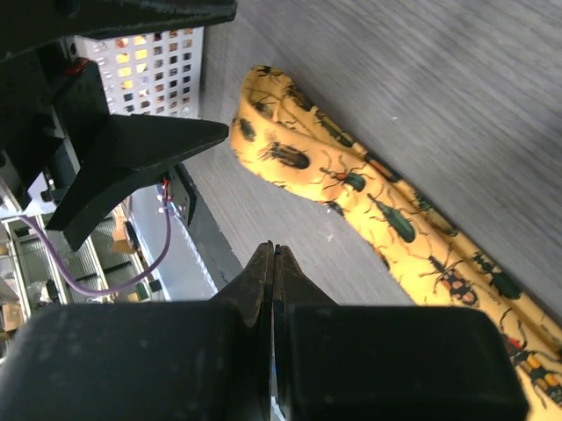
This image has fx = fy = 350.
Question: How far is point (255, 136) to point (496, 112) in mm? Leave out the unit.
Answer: 107

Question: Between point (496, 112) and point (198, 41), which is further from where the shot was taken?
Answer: point (198, 41)

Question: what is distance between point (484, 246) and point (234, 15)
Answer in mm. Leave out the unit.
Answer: 159

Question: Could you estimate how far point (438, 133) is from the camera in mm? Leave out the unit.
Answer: 144

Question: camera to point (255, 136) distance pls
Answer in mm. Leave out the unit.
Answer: 180

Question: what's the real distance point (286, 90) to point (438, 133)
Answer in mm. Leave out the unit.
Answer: 99

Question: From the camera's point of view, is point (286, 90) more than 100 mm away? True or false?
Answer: true

